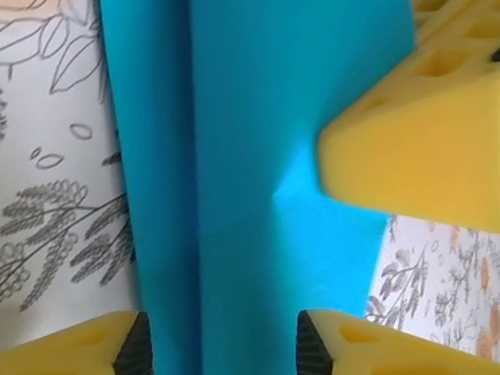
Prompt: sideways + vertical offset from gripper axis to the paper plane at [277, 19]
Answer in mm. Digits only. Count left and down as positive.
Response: [-11, -48]

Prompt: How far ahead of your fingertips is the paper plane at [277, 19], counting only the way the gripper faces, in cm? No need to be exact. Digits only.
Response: 4

